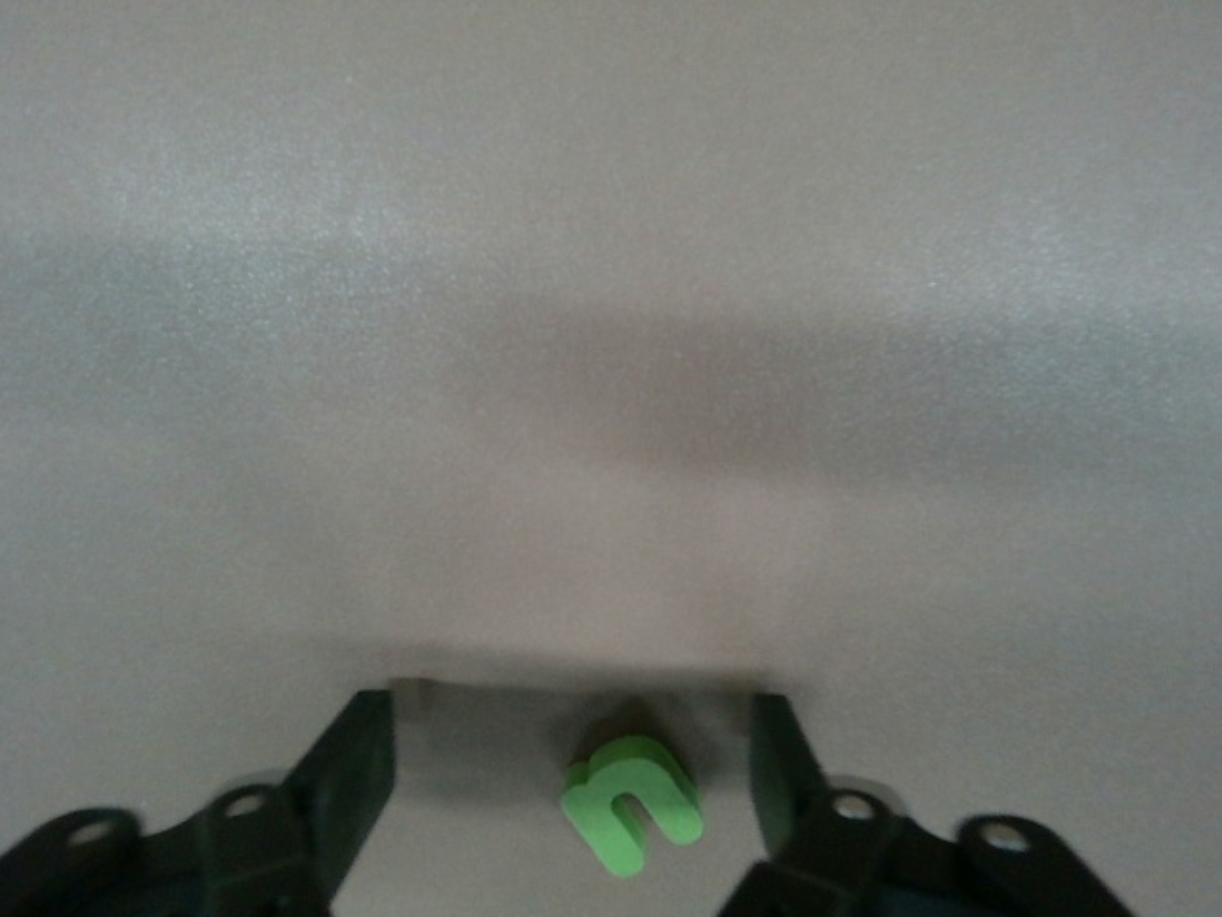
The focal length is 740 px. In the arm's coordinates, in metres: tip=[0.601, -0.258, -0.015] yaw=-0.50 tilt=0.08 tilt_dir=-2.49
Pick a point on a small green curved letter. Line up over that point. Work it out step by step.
Small green curved letter: pixel (634, 765)
Where the gripper would land: (570, 746)
Gap right in the picture ≈ 0.014 m
Gap up in the picture ≈ 0.005 m (as if seen from straight overhead; perspective puts the point's pixel below the landing spot)
Picture right, in the arm's axes = (cos(yaw), sin(yaw)) = (cos(-0.50), sin(-0.50)) = (0.878, -0.479)
Picture up, in the arm's axes = (-sin(yaw), cos(yaw)) = (0.479, 0.878)
Move = gap right × picture right + gap up × picture up = 0.014 × (0.878, -0.479) + 0.005 × (0.479, 0.878) = (0.015, -0.002) m
Goal = tip + move = (0.601, -0.258) + (0.015, -0.002) = (0.616, -0.260) m
Length of the move = √(0.015² + (-0.002)²) = 0.015 m
Lined up to begin with (within 0.02 m)? 0.015 < 0.02, so yes
